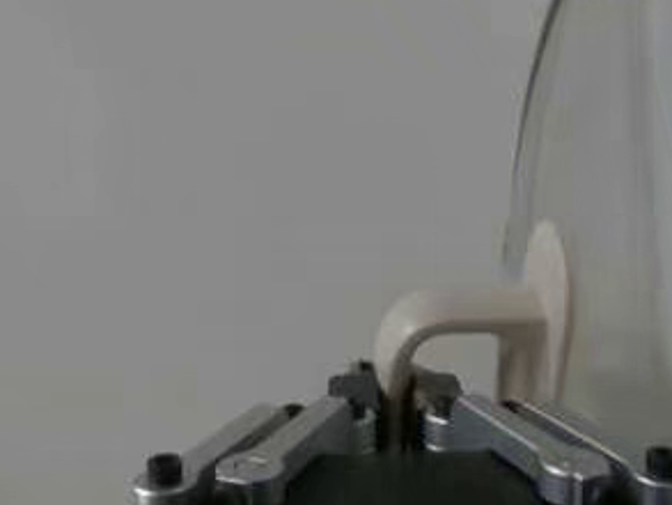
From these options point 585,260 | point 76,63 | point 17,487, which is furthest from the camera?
point 17,487

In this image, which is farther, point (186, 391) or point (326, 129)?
point (186, 391)

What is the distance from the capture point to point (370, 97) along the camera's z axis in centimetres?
60.9

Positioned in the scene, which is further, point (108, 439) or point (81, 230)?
point (108, 439)

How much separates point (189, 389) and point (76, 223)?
0.577 feet

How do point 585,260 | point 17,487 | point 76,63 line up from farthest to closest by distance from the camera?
point 17,487 > point 585,260 > point 76,63

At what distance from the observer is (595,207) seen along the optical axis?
2.131ft

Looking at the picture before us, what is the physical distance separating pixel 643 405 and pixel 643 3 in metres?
0.340

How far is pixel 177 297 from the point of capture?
0.662 meters

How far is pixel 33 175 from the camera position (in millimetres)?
640

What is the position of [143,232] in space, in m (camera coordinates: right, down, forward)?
(-0.165, -0.017, 0.648)

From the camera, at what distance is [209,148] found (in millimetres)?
625

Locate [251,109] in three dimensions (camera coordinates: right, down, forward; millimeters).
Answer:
(-70, -118, 616)

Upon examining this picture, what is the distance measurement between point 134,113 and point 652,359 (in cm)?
48.7

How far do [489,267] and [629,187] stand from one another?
0.134m

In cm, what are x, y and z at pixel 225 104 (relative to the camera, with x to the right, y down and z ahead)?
(-9.0, -12.2, 61.5)

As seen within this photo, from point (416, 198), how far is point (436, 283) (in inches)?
3.00

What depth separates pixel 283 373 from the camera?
67.6cm

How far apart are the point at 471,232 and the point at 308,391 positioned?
20.1 centimetres

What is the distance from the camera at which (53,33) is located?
607 mm

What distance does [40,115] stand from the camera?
2.051ft

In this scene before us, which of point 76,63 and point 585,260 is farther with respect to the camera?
point 585,260

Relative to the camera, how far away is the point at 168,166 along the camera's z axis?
2.071 ft
